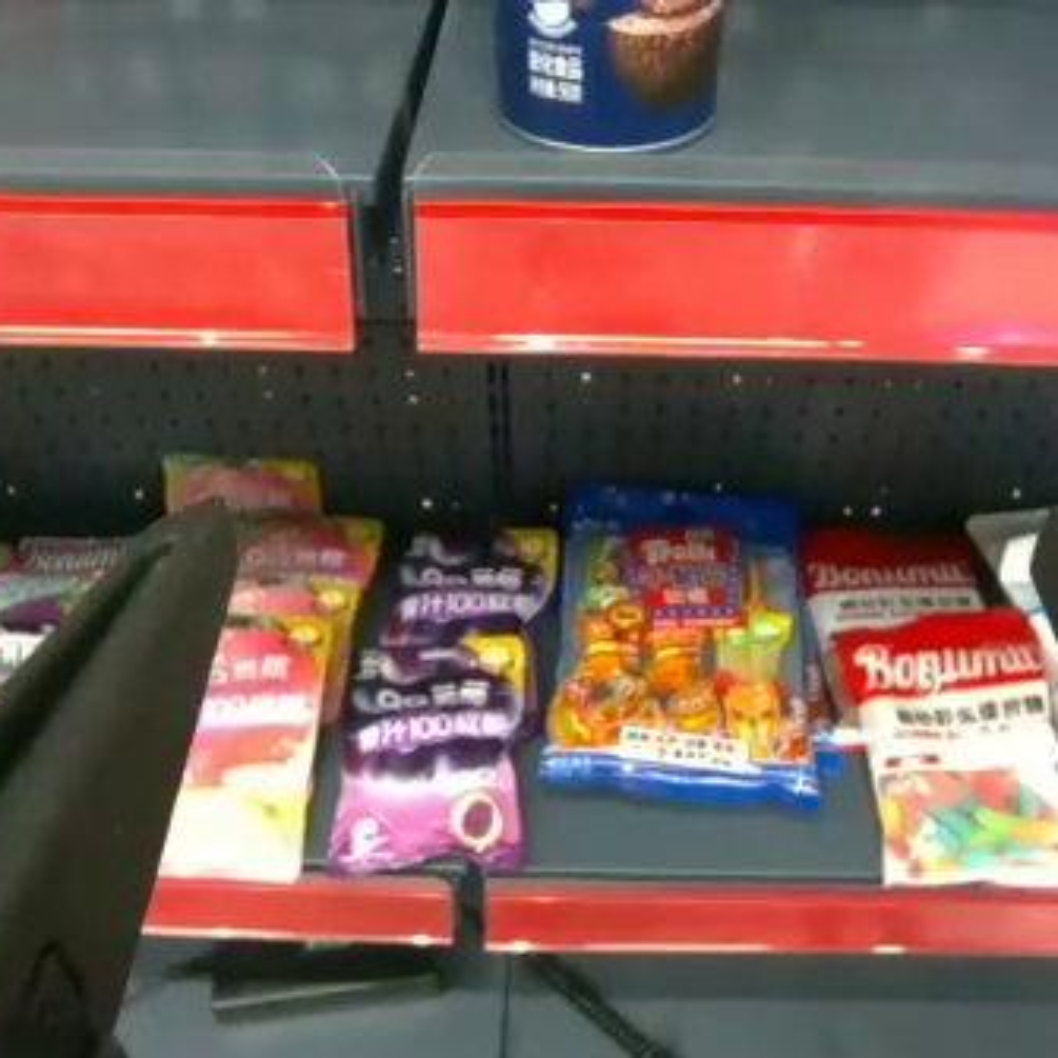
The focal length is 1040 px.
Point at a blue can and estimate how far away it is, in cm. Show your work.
Pixel: (604, 61)
Edge pixels: (500, 75), (715, 75)
Apparent size = 715 − 500 = 215 px
True size ≈ 5.9 cm
Distance = focal length × true size / apparent size = 1040 × 5.9 / 215 = 28.5 cm
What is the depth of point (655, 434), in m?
0.688
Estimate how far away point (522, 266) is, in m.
0.276
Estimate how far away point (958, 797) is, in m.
0.574
